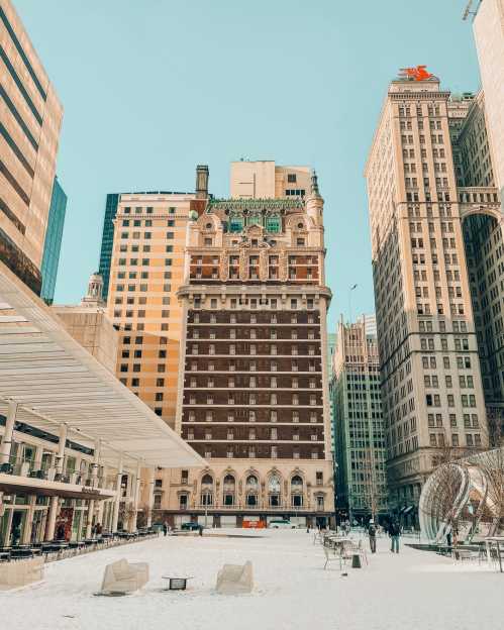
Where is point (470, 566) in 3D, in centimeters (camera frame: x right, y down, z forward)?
(911, 1052, 2288)

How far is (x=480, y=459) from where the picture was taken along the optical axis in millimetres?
36375

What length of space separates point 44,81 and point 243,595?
77.2 m

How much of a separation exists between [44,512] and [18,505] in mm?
4154

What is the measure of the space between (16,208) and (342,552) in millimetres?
58504

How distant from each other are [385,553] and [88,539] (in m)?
17.5

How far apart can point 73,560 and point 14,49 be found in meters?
61.8

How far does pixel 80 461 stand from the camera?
1725 inches

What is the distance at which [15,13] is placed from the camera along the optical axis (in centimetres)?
6462

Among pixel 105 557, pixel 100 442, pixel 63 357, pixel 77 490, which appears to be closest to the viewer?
pixel 63 357

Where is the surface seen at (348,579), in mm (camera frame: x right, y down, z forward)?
(3263, 8888, 18438)

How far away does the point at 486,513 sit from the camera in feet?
119

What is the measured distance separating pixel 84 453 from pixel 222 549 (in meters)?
16.4

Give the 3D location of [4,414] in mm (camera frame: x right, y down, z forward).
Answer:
(-14051, 5649, 31109)

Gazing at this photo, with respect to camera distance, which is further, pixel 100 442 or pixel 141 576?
pixel 100 442

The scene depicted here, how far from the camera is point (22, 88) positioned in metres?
67.6

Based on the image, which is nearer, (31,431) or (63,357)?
(63,357)

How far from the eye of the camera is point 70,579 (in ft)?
58.3

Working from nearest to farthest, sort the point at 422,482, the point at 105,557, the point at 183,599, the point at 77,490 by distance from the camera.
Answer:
the point at 183,599 < the point at 105,557 < the point at 77,490 < the point at 422,482

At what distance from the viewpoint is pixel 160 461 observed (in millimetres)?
55719

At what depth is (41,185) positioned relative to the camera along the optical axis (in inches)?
2933

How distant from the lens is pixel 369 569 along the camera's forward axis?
21516 millimetres

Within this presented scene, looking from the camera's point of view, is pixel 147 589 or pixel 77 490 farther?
pixel 77 490
